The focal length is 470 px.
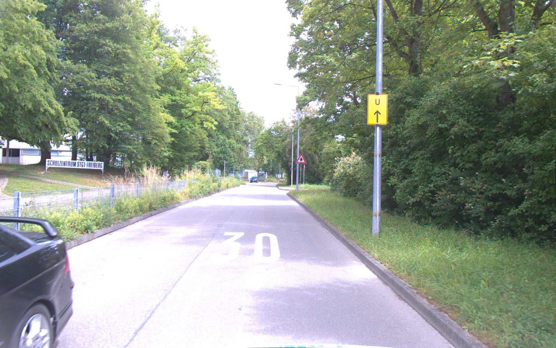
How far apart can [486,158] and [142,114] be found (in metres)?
31.2

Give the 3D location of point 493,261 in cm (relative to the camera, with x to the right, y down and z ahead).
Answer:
(293, 119, 649)

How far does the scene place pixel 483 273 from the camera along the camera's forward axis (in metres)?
5.59

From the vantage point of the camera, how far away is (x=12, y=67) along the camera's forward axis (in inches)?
1024

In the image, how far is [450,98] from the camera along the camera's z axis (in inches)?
384

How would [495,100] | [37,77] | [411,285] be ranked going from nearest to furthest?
[411,285], [495,100], [37,77]

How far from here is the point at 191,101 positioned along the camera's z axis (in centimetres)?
4984

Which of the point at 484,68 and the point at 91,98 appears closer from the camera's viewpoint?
the point at 484,68

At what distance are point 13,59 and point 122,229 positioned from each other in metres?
15.5

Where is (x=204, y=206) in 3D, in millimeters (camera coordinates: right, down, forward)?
(-3435, 1490, 20492)

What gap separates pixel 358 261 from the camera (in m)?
8.25

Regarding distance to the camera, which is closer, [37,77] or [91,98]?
[37,77]

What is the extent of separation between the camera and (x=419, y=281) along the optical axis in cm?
586

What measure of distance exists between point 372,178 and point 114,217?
28.6 feet

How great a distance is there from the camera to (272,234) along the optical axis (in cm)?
1149

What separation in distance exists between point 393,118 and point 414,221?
2.60 metres

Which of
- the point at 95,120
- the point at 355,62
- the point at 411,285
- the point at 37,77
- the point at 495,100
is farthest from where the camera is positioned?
the point at 95,120

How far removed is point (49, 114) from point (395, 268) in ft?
82.9

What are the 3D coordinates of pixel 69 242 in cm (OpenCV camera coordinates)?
(-178, 57, 392)

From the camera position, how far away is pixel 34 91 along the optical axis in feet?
81.2

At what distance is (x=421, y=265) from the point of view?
20.9 feet

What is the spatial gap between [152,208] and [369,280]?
1085 cm
